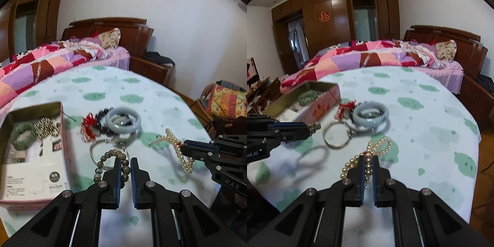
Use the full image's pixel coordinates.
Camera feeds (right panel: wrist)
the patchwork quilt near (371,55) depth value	920 millimeters.
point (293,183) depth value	141 millimeters.
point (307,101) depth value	304 millimeters.
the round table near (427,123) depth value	227 millimeters.
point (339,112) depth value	270 millimeters.
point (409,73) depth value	429 millimeters.
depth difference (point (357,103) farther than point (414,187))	168 millimeters.
